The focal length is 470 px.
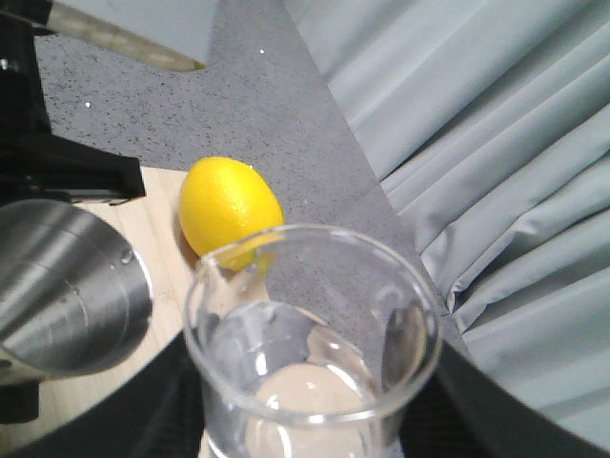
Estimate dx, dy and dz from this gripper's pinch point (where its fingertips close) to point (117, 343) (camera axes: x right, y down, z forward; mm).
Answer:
(-51, 1, 6)

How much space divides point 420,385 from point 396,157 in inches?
23.78

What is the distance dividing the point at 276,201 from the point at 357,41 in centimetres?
49.3

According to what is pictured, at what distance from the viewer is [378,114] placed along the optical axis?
2.232 feet

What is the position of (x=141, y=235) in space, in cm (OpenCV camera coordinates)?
(-10.8, 1.0, 30.4)

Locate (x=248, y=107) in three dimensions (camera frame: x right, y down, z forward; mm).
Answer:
(-68, -127, 530)

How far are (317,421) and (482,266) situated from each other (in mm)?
533

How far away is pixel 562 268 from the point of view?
51.4cm

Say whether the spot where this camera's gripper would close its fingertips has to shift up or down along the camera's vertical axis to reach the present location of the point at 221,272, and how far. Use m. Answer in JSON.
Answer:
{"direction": "up", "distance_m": 0.020}

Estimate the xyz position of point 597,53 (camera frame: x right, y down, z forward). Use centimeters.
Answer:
(30.5, -17.4, 49.7)

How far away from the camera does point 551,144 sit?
54.3 centimetres

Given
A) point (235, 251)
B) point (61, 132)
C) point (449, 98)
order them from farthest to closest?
point (449, 98) → point (61, 132) → point (235, 251)

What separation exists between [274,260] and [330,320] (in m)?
0.022

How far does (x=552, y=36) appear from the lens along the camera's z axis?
1.846ft

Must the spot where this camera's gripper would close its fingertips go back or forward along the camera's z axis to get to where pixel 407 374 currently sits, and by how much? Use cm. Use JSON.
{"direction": "back", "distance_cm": 2.5}

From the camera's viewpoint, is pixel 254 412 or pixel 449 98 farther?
pixel 449 98

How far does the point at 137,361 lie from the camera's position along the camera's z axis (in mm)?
256

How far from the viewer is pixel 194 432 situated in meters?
0.094

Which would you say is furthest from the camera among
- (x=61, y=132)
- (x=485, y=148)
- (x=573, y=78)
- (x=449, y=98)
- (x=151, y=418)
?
(x=449, y=98)

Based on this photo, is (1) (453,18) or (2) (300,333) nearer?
(2) (300,333)

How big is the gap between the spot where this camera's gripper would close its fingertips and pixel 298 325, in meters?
0.006

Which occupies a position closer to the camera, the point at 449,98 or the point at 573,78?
the point at 573,78

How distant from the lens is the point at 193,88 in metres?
0.474

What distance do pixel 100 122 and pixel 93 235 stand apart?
26.4cm

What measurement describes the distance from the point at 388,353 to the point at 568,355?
522 mm

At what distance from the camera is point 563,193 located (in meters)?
0.507

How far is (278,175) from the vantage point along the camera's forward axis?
1.626 feet
